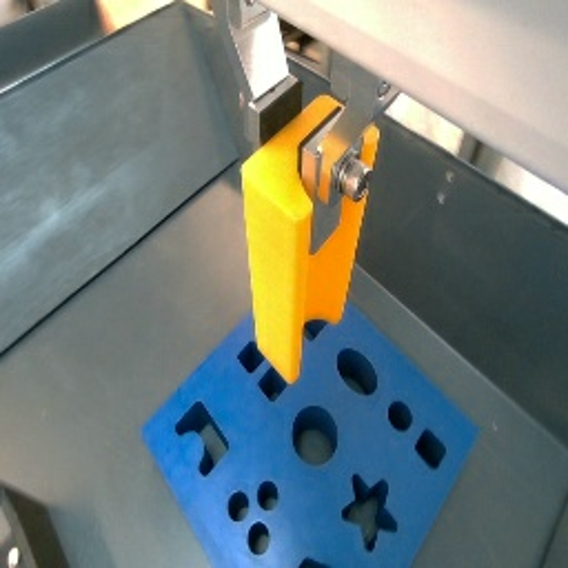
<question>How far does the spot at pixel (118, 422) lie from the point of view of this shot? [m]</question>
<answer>I'd estimate 0.390 m.</answer>
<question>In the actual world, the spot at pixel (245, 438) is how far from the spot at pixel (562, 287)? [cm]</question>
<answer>They're about 30.7 cm apart.</answer>
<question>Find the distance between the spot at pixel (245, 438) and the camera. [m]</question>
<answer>0.325 m, roughly.</answer>
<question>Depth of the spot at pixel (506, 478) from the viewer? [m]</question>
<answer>Estimated at 0.344 m.</answer>
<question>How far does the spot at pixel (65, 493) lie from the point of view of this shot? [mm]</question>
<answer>The spot at pixel (65, 493) sits about 358 mm away.</answer>
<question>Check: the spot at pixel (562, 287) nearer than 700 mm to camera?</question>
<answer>yep</answer>
